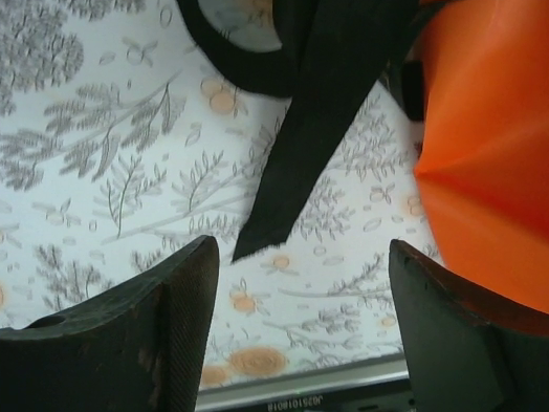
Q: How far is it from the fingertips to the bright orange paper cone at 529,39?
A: 9.6 centimetres
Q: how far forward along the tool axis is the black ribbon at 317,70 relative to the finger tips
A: 4.8 centimetres
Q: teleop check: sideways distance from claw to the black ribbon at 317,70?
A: right 0.5 centimetres
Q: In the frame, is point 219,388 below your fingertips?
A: yes
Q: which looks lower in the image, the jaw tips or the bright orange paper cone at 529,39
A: the jaw tips
